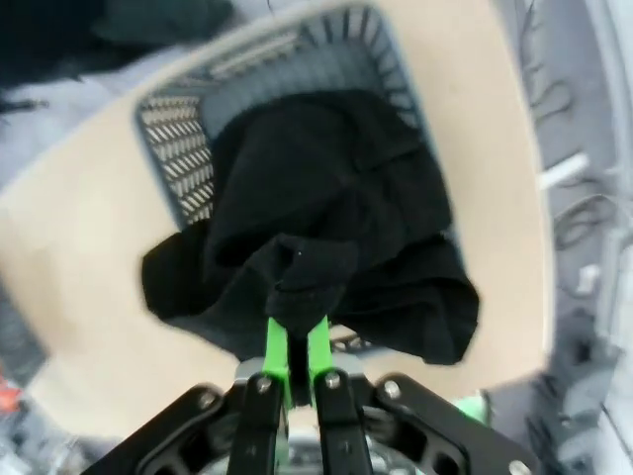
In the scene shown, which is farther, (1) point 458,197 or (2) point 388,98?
(1) point 458,197

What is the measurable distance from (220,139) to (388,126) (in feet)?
0.59

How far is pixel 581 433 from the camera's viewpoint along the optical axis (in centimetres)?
116.5

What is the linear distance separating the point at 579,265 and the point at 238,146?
162.8cm

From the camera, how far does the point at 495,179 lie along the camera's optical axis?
37.6cm

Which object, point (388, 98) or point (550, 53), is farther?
point (550, 53)

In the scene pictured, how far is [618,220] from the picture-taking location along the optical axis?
47.97 inches

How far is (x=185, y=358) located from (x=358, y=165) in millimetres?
416

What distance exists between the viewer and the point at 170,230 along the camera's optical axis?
0.44m

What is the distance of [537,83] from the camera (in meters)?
1.07

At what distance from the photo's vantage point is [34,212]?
44.7 centimetres

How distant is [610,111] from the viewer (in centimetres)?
105.4

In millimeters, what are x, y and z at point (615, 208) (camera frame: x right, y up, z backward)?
(1337, 162, -1209)

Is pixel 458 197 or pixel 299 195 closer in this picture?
pixel 299 195

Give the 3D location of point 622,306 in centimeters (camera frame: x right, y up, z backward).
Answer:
(147.1, -29.8, -126.4)

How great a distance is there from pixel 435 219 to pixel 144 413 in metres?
0.66

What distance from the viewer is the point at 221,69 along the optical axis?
28.6 centimetres

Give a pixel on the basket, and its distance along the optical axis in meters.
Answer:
[183, 148], 0.328 meters

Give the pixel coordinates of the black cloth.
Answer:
(326, 228)
